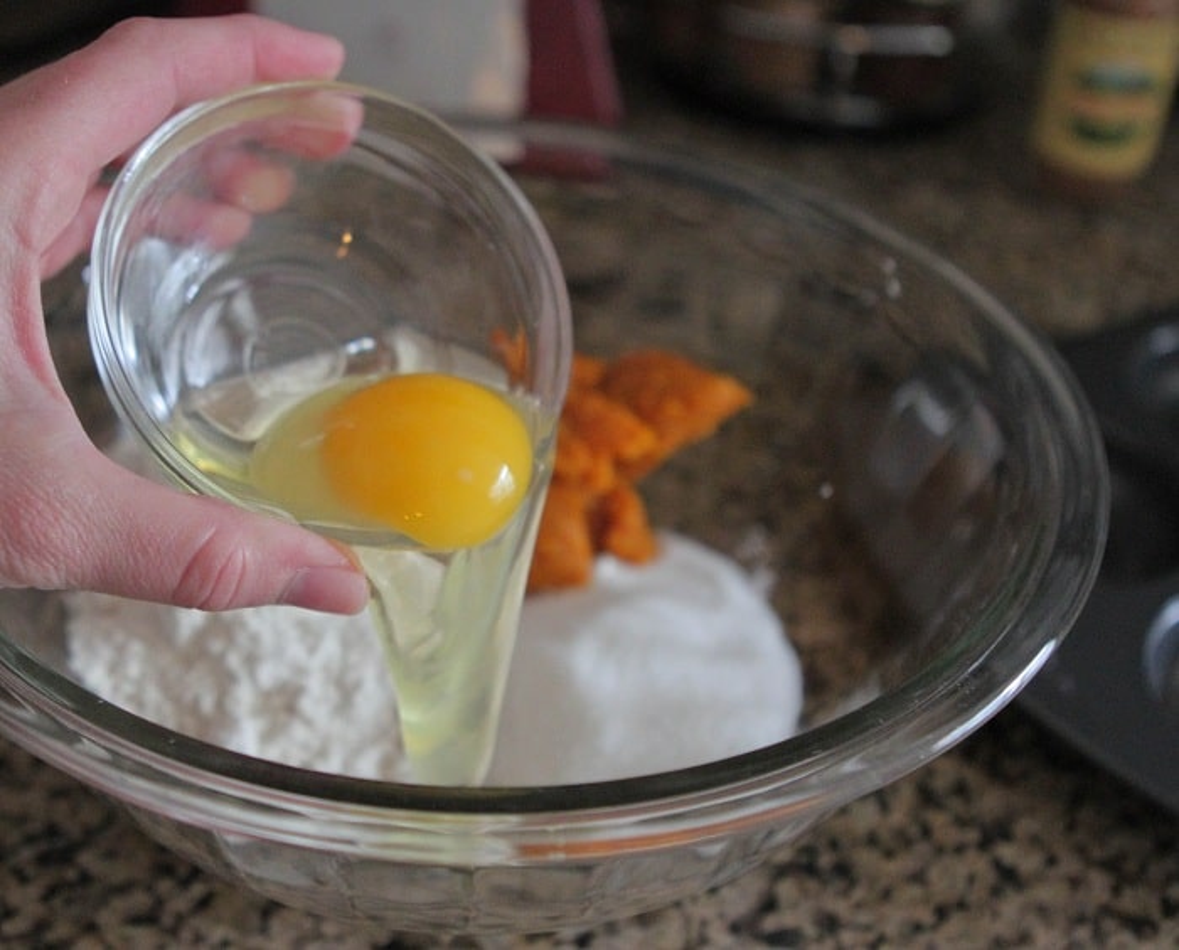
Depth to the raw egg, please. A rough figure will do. About 38 centimetres
